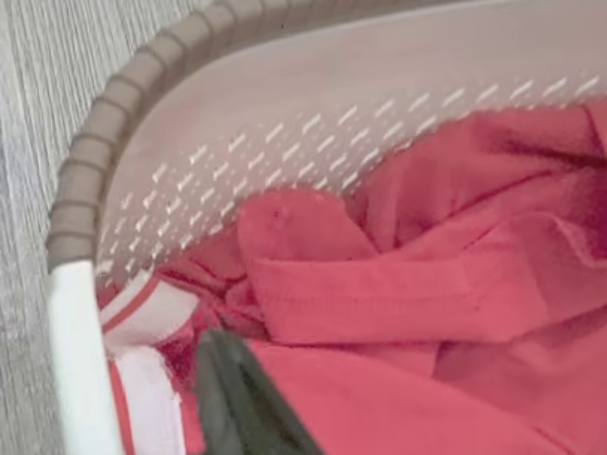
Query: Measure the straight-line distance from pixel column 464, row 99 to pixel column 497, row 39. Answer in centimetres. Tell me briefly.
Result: 2.4 centimetres or so.
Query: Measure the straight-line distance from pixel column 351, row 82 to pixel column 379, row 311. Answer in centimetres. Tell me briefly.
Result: 7.8 centimetres or so.
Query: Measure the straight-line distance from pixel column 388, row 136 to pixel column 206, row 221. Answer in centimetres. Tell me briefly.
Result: 7.2 centimetres or so.
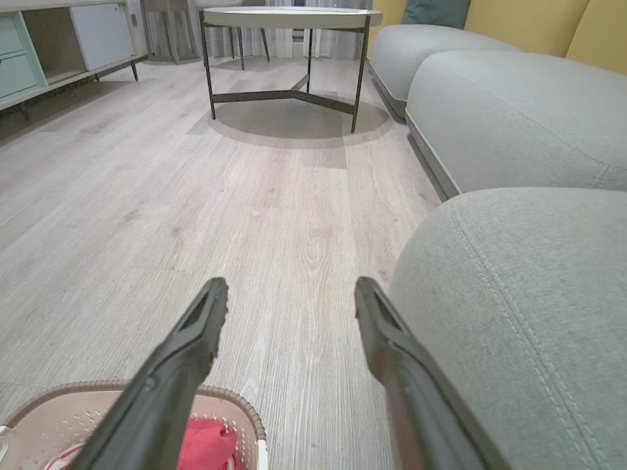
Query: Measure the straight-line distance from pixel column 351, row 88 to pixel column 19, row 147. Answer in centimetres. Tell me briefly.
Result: 192.5 centimetres or so.
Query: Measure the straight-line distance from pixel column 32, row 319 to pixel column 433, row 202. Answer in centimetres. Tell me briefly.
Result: 108.8 centimetres or so.
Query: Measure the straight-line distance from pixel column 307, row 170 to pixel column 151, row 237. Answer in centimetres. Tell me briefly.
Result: 61.0 centimetres or so.
